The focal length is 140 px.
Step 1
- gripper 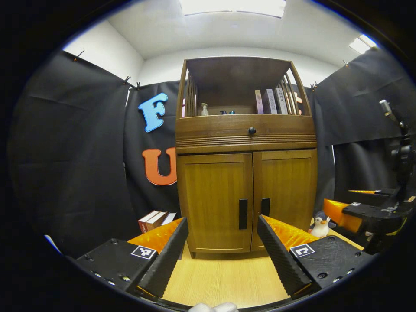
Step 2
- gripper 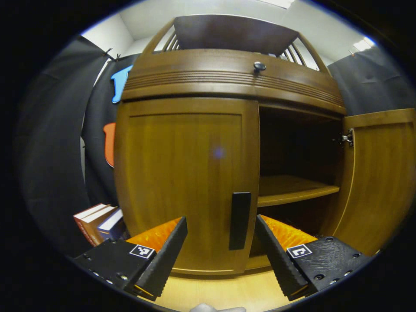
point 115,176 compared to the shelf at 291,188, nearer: point 115,176
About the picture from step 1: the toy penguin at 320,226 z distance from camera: 39.1cm
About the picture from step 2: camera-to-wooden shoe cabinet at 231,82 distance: 20.9cm
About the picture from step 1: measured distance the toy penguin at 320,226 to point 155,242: 68.7cm
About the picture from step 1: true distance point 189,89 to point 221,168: 47.5cm
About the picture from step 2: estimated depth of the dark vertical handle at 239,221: 20.4cm
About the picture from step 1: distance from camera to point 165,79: 104.3cm
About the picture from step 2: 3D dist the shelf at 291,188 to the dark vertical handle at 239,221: 17.8cm
